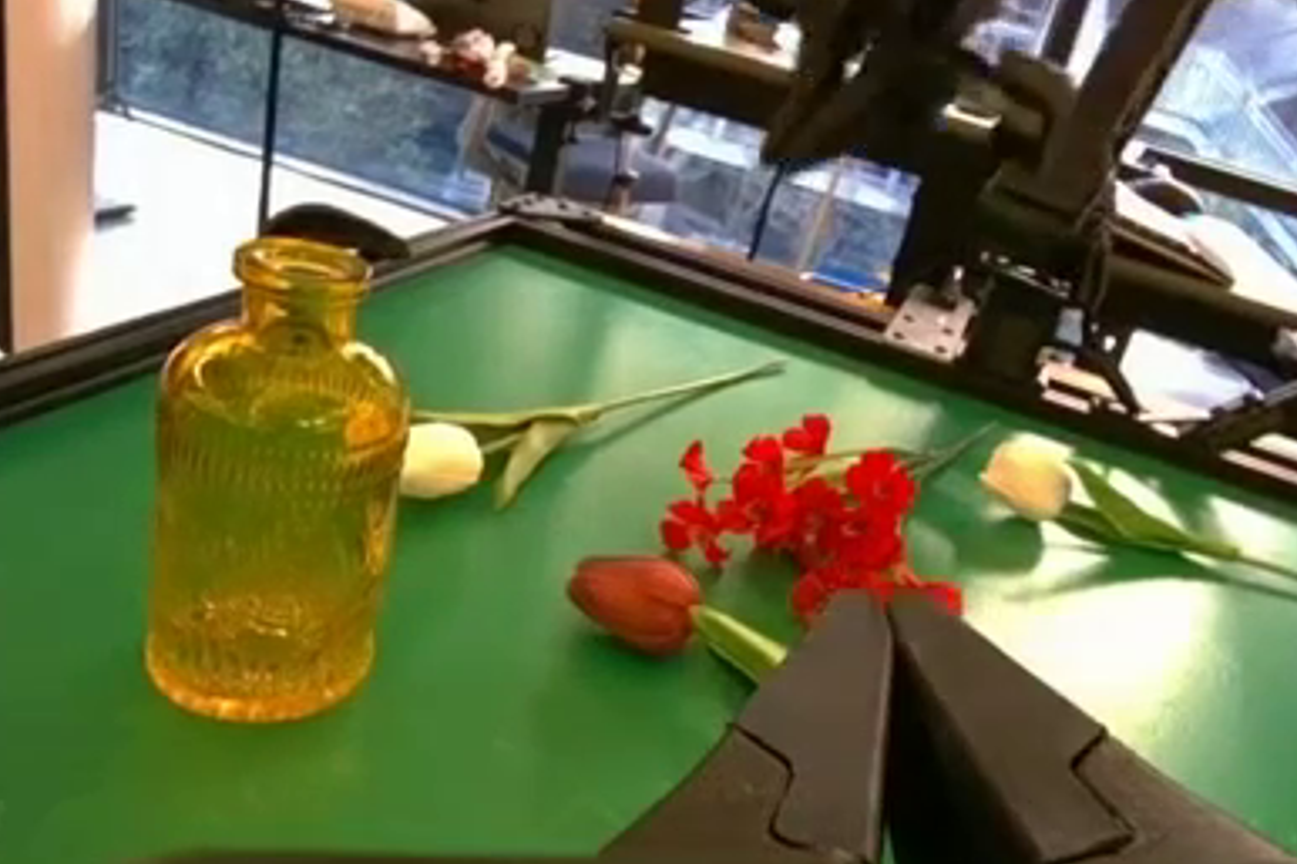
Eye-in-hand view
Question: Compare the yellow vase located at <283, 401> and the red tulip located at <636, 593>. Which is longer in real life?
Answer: The yellow vase

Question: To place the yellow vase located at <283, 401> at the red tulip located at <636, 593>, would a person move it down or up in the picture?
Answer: Down

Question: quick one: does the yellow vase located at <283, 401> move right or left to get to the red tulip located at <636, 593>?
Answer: Right

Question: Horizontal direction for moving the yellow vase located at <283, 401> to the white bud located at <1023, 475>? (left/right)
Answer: Right

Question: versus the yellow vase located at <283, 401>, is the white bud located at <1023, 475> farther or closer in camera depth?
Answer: Farther

